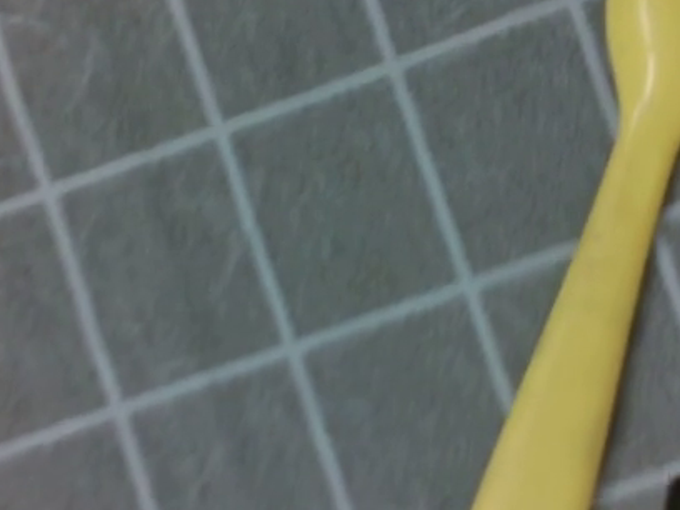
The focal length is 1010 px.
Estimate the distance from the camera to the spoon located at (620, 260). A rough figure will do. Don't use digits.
twenty-two centimetres

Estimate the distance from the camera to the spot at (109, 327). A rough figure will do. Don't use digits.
twenty-two centimetres

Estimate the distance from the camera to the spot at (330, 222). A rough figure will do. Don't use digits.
twenty-two centimetres

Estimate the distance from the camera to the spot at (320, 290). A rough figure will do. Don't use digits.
twenty-two centimetres

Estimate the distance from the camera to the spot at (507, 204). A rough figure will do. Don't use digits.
twenty-two centimetres

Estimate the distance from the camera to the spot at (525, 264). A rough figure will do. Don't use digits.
twenty-two centimetres

